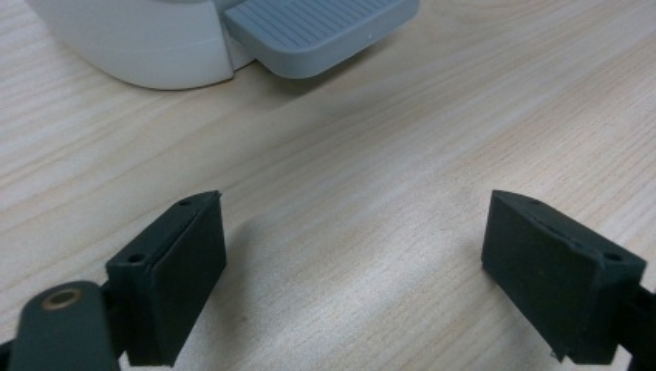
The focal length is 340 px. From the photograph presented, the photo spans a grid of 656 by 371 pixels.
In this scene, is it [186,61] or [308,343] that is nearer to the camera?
[308,343]

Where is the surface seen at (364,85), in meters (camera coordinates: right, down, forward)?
(0.015, -0.042, 0.142)

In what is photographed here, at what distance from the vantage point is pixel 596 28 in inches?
6.41

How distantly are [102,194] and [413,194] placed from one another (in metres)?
0.11

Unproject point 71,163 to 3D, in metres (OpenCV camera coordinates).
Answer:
(-0.094, -0.008, 0.122)

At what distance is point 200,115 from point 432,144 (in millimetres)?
92

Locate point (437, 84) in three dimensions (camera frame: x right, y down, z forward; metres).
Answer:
(0.046, -0.043, 0.143)

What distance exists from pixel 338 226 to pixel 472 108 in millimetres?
76

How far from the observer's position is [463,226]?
11.2 centimetres

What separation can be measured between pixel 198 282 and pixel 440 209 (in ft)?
0.26

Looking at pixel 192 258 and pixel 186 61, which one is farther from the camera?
pixel 186 61

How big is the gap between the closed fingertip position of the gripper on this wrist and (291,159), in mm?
30

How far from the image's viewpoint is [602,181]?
0.396 ft

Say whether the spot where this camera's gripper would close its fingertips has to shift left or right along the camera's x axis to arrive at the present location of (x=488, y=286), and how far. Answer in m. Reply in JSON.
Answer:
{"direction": "right", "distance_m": 0.039}

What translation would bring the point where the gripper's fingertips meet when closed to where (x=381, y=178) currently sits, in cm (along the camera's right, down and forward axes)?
(0.9, -1.0, 0.7)

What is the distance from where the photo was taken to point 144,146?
126mm

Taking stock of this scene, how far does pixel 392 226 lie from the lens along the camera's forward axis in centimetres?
11.1

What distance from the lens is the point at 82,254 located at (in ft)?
0.34

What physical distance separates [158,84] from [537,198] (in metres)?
0.15

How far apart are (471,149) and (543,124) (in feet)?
0.11

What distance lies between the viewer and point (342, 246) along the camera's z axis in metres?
0.11

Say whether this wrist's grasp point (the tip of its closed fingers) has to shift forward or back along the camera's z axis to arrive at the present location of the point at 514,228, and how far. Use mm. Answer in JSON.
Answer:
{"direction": "back", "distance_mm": 35}

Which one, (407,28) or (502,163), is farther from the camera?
(407,28)

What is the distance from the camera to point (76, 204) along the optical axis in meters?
0.11

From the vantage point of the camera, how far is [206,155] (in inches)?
4.88

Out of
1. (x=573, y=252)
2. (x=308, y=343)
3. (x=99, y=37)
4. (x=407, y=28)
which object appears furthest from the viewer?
(x=407, y=28)

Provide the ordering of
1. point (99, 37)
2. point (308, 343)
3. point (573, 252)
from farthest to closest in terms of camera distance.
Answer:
point (99, 37)
point (308, 343)
point (573, 252)
